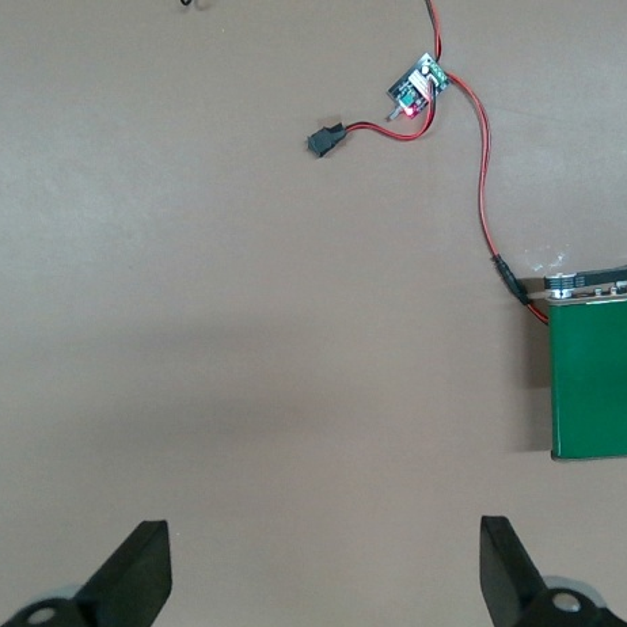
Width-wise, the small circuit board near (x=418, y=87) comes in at four centimetres.
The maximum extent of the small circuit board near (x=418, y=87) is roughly six centimetres.
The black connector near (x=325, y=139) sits fifty-one centimetres from the camera.
